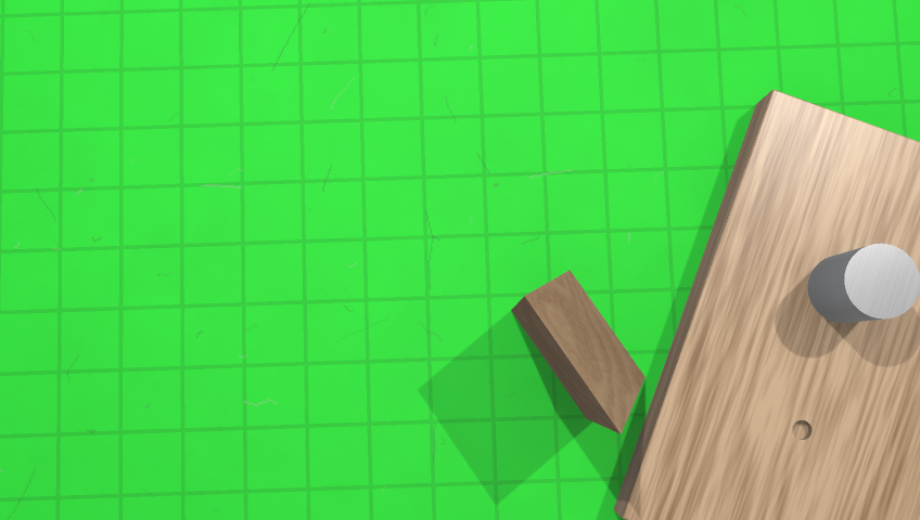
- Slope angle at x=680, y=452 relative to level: 0 degrees
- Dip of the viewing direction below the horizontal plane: 84 degrees
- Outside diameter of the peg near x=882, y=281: 27 mm
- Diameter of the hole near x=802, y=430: 8 mm
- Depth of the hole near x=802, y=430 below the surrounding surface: 4 mm
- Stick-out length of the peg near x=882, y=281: 37 mm
